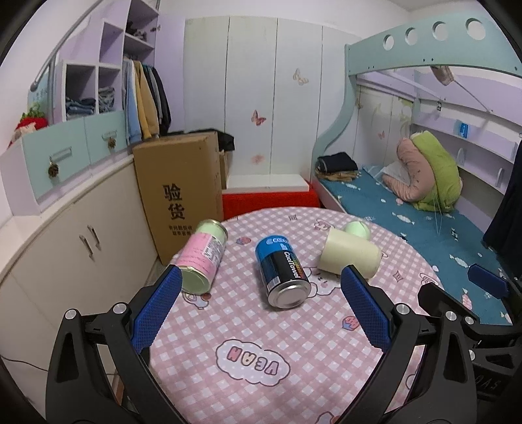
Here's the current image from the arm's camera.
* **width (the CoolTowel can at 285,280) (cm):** 6.0
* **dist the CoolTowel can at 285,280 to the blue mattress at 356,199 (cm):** 119.3
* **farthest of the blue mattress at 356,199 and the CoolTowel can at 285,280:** blue mattress
